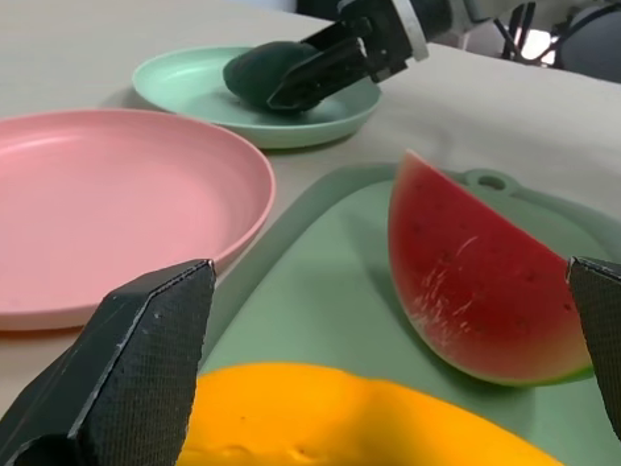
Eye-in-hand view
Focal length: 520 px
**How far away from the viewer does point (x=376, y=163) sit?**
Approximately 35.4 cm.

**How far away from the viewer does point (x=41, y=148) sit?**
Approximately 33.2 cm.

**How far away from the viewer does point (x=295, y=136) sit?**
Approximately 35.5 cm.

**How far away from the viewer does point (x=302, y=133) sit?**
Approximately 35.5 cm.

